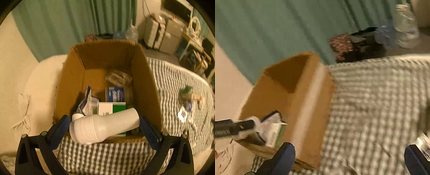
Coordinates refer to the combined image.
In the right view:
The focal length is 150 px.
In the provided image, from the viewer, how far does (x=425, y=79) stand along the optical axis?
31.7cm

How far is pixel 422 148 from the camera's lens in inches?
9.08

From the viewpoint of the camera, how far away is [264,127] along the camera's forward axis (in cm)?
39.4

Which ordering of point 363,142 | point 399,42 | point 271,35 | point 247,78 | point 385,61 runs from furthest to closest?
point 399,42 → point 271,35 → point 247,78 → point 385,61 → point 363,142

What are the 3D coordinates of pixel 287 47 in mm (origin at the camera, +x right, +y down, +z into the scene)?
(-293, -321, 1178)

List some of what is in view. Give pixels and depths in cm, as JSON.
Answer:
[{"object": "striped cloth", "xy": [399, 110], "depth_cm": 31.2}, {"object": "box", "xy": [303, 105], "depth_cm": 32.2}]

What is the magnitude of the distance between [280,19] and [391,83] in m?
1.06

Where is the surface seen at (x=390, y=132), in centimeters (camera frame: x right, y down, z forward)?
(14.6, 9.6, 29.4)

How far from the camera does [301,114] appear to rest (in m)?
0.31

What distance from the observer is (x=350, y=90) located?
433mm

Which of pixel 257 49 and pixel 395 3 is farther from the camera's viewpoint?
pixel 395 3

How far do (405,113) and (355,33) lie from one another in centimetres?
197.8

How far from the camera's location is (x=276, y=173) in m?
0.08

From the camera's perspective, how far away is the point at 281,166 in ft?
0.30

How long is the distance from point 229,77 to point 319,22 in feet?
3.64

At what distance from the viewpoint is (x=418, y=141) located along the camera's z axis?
246mm

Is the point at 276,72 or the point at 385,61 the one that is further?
the point at 276,72

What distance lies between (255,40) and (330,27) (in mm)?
1046
